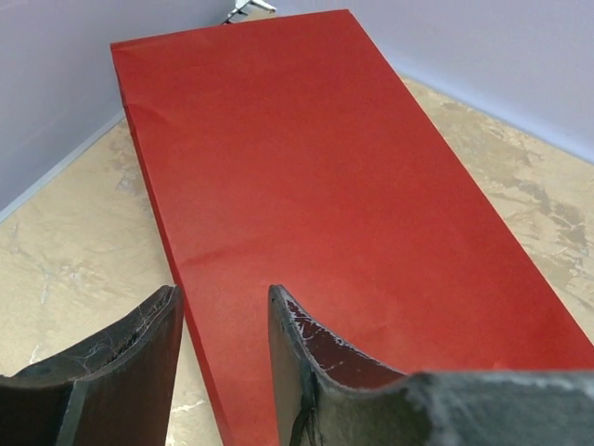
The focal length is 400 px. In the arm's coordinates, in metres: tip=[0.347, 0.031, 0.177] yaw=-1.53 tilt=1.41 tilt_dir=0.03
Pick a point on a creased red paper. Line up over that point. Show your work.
Creased red paper: pixel (318, 199)
Where the gripper would land: (214, 365)
Error right in the picture ≈ 0.072 m
Error up in the picture ≈ 0.118 m
Picture right, in the arm's axes = (cos(yaw), sin(yaw)) = (cos(-1.53), sin(-1.53)) = (0.041, -0.999)
Picture up, in the arm's axes = (-sin(yaw), cos(yaw)) = (0.999, 0.041)
Move = error right × picture right + error up × picture up = 0.072 × (0.041, -0.999) + 0.118 × (0.999, 0.041) = (0.121, -0.067) m
New position = tip + move = (0.347, 0.031) + (0.121, -0.067) = (0.468, -0.036) m
Length of the move = √(0.121² + (-0.067)²) = 0.138 m
Lined up before moving (within 0.02 m)? 0.138 ≥ 0.02, so no
